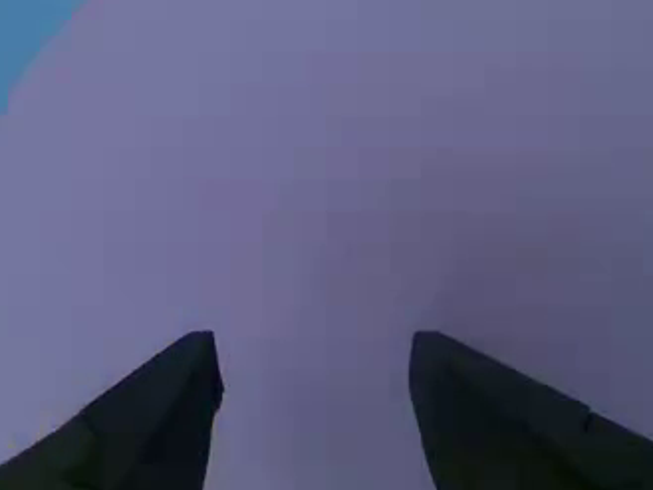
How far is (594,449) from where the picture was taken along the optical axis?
69 mm

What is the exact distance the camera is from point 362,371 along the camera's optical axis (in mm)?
125

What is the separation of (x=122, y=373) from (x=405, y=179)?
7.5 cm

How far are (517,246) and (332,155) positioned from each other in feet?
0.129

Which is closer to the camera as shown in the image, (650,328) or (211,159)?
(650,328)

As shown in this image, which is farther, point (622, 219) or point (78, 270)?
point (78, 270)

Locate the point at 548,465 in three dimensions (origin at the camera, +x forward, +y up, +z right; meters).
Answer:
(0.068, -0.023, 0.022)

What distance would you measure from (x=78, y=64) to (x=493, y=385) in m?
0.121

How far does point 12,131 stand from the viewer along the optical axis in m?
0.154

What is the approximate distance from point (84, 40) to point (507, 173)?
10.2 cm

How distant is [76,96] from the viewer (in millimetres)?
149

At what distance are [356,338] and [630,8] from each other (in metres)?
0.076

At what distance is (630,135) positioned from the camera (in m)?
0.116

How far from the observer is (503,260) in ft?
0.394

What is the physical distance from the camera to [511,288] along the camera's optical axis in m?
0.119

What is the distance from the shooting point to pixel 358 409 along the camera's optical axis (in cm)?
12.5

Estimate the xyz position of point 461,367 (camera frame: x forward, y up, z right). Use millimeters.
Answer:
(90, -17, 18)

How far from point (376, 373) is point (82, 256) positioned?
73 millimetres

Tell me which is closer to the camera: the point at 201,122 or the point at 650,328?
the point at 650,328

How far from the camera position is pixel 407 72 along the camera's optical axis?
128mm

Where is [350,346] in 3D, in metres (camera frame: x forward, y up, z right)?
(0.126, -0.020, 0.004)
